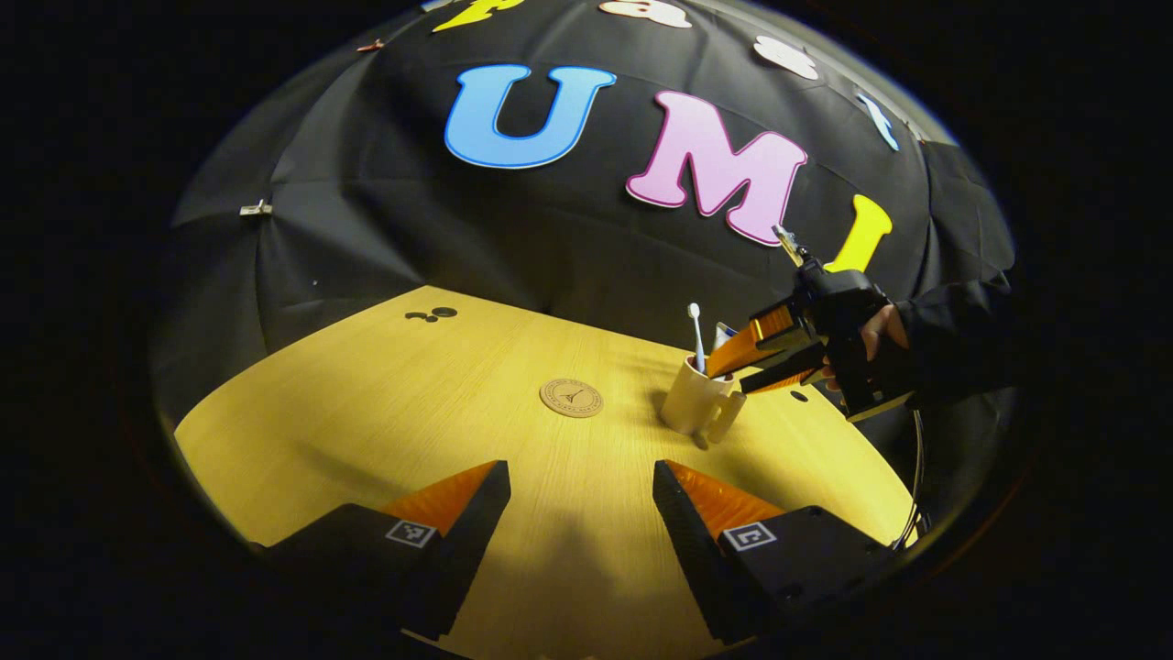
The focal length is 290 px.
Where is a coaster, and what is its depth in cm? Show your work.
Position in the image: (571, 399)
Edge pixels: (540, 388), (601, 408)
Span in the image = sqrt((601 - 540)^2 + (408 - 388)^2) = 64 px
Physical span ≈ 8.7 cm
Distance from the camera = focal length * physical span / span in the image = 290 * 8.7 / 64 = 39.4 cm
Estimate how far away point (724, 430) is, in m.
0.323
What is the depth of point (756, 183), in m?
0.442
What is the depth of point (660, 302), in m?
0.603
